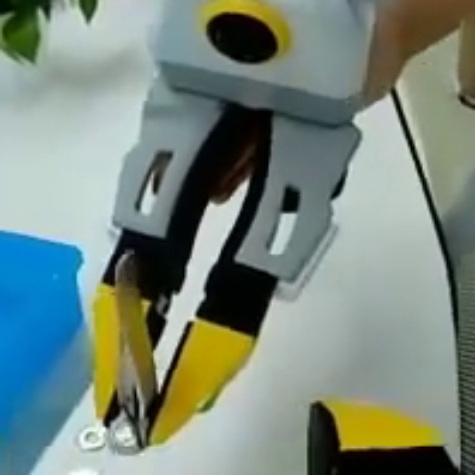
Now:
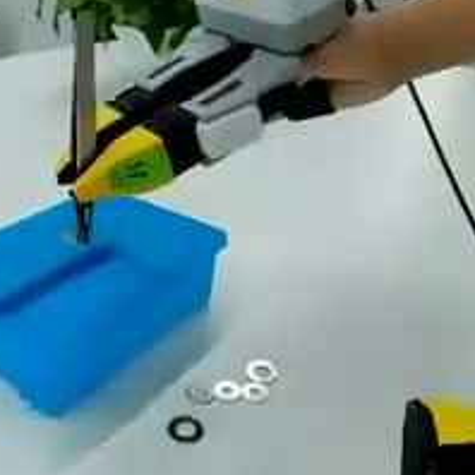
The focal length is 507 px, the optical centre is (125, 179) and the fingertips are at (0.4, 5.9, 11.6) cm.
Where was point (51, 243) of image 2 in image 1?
out of view
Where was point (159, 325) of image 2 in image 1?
[37, 363]
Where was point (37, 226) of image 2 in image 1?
out of view
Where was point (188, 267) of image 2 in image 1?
[51, 291]
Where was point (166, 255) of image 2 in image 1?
[25, 281]
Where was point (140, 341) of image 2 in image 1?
[21, 387]
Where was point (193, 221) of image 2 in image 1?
[42, 242]
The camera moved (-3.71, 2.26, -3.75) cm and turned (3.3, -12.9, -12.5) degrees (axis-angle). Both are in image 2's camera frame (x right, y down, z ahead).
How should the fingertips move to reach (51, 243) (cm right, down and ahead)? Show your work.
In image 1: out of view, so can't triangulate
Depth by eye ≈ 36.7 cm
Right of the camera = (x - centre x) × depth / focal length = (51 - 125) × 36.7 / 507 = -5.4 cm
Down from the camera = (y - centre y) × depth / focal length = (243 - 179) × 36.7 / 507 = 4.6 cm
Offset = (right, down, depth) - fingertips = (-5.4, 4.6, 36.7) - (0.4, 5.9, 11.6) = (-5.8, -1.3, 25.1) cm
Between the fingers? no
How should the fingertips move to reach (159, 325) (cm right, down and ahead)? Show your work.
In image 1: (37, 363)
Lens distortion: too large to triangulate
Depth by eye ≈ 30.3 cm
Right of the camera ≈ 2.1 cm
Down from the camera ≈ 9.0 cm
Offset = (right, down, depth) - fingertips = (2.1, 9.0, 30.3) - (0.4, 5.9, 11.6) = (1.7, 3.1, 18.7) cm
Between the fingers? no
